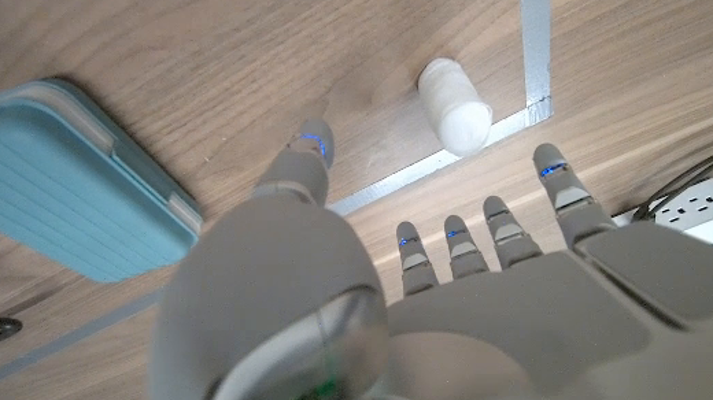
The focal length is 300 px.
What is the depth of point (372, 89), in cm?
20.4
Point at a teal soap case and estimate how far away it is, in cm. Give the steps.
Pixel: (61, 196)
Edges: (35, 250), (105, 112)
Size in the image = √((105 − 35)² + (250 − 112)²) = 155 px
Real size ≈ 8.8 cm
Distance from the camera = focal length × real size ÷ size in the image = 300 × 8.8 ÷ 155 = 17.0 cm
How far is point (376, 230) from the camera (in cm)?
30.8
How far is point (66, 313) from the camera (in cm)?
30.5
